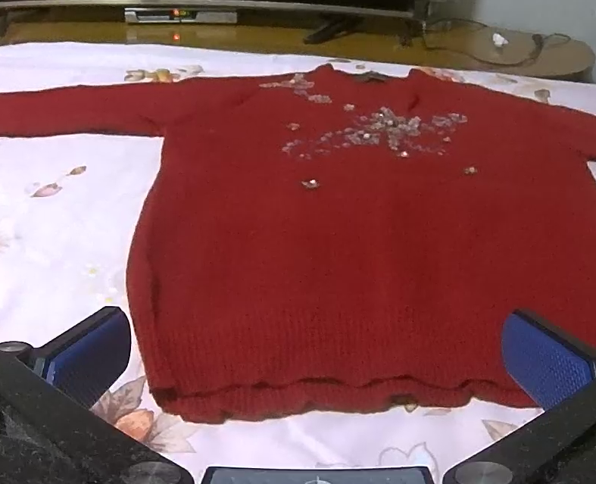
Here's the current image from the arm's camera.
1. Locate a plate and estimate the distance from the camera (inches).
I don't see a plate.
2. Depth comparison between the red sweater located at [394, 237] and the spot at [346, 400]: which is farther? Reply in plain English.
Of the pair the red sweater located at [394, 237] and the spot at [346, 400], the one farther out is the red sweater located at [394, 237].
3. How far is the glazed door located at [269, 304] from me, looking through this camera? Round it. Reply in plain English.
No glazed door in view, so I can't say.
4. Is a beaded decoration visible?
Yes.
